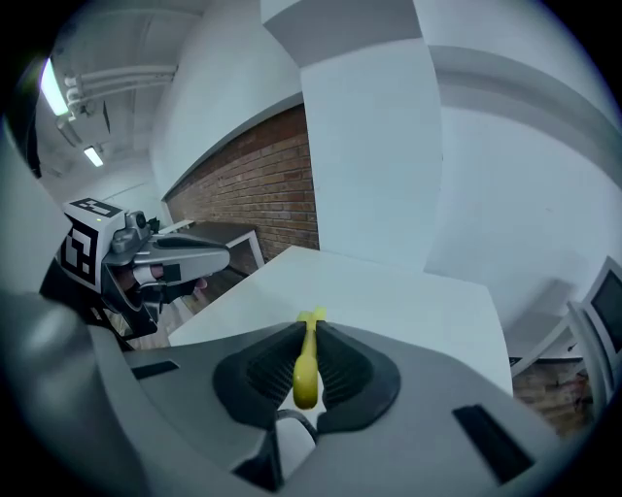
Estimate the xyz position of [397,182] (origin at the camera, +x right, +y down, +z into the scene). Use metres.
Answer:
(0.245, -0.189, 0.366)

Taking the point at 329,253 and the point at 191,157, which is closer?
the point at 329,253

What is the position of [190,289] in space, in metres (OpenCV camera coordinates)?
(-0.174, 0.059, 0.173)

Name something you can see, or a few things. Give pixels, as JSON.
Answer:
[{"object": "brush handle", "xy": [305, 374]}]

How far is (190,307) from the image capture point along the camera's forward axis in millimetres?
1392

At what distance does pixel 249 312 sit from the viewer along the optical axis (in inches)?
15.00

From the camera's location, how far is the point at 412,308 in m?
0.324

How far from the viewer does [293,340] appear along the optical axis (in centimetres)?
9.1

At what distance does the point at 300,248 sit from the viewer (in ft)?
2.208

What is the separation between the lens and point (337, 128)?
1.235 ft

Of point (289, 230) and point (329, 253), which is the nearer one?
point (329, 253)

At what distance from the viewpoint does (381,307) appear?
348 millimetres

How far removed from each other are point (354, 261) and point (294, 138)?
26.50 inches

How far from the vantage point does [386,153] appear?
344 mm

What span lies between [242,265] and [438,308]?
1778 mm

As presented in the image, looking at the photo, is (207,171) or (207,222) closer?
(207,171)

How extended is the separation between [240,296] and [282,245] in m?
0.670

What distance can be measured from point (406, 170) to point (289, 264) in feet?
1.663
